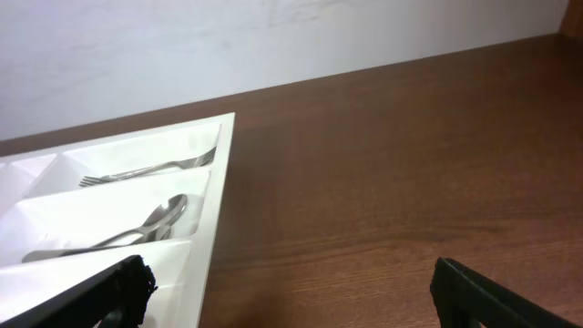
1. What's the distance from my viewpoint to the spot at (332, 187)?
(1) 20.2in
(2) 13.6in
(2)
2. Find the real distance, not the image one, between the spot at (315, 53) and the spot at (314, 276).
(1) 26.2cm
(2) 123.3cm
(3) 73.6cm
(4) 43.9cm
(4)
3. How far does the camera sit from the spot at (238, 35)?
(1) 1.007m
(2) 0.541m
(2)
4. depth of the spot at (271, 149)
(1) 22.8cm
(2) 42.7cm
(2)
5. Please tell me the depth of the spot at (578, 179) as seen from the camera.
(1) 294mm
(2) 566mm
(1)
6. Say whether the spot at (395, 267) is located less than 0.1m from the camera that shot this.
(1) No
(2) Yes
(1)
